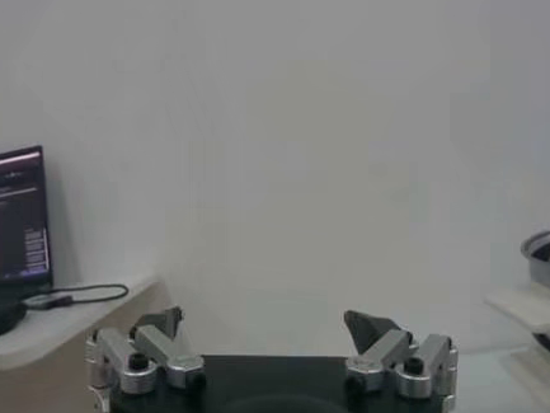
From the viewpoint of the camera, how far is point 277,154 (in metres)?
0.70

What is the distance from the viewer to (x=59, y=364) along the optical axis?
2.518ft

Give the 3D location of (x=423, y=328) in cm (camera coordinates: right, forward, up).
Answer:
(23.6, 67.7, -19.4)

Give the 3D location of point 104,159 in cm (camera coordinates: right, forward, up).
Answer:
(-31.3, 74.9, 8.6)

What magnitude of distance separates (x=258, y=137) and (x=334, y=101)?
138 millimetres

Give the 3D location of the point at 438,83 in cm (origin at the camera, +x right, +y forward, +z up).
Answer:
(25.4, 66.8, 19.1)

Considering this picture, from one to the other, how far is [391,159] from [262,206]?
8.76 inches

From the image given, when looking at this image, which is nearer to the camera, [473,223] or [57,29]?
[473,223]

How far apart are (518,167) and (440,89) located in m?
0.17

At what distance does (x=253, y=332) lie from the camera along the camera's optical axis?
715mm

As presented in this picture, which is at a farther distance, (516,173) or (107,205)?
(107,205)

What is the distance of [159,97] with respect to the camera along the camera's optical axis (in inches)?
28.85

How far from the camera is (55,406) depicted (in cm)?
77.1

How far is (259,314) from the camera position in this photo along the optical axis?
71.2 centimetres

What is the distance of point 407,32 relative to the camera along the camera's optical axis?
673 mm

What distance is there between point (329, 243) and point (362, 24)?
355 mm

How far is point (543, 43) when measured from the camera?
0.65 m

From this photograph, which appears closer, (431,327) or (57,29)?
(431,327)

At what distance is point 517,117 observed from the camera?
2.143 feet

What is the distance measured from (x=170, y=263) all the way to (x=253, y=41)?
409 mm

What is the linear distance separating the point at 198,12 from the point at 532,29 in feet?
1.73
